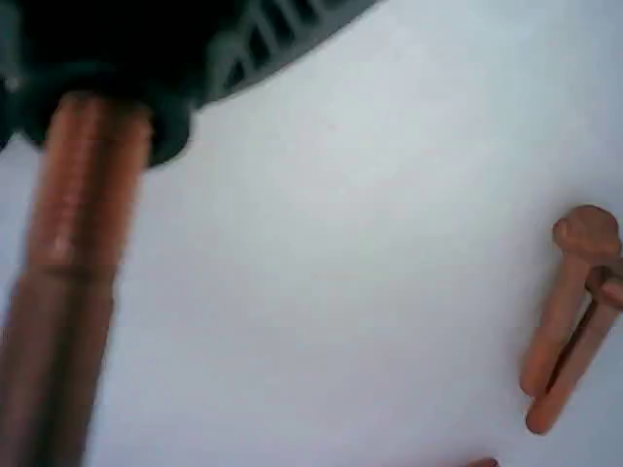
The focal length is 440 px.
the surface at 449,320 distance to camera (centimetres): 16
